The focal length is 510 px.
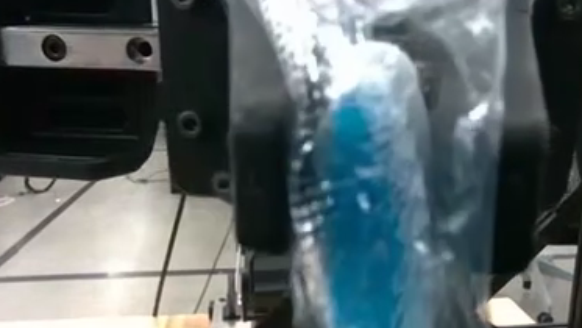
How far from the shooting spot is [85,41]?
11.7cm

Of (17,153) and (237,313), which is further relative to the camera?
(237,313)

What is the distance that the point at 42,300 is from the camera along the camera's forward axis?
8.242 feet

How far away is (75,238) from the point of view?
330.1 centimetres

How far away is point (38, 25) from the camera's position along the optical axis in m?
0.122

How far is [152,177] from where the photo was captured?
15.714 feet

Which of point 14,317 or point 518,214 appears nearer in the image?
point 518,214

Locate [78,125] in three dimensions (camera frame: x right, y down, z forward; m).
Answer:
(-0.055, -0.010, 0.132)

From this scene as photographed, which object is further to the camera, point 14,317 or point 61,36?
point 14,317

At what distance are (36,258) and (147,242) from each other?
2.073 ft

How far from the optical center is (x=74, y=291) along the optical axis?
2.606 metres

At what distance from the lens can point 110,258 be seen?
3005 mm

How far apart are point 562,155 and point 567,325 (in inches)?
24.84

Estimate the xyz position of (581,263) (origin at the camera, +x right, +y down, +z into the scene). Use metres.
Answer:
(0.329, 0.112, 0.557)

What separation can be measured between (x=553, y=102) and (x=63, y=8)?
0.110 metres

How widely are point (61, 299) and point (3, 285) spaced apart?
0.395 m

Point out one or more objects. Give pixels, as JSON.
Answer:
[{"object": "clear wrapper", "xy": [359, 208]}]

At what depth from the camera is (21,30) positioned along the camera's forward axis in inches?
4.65
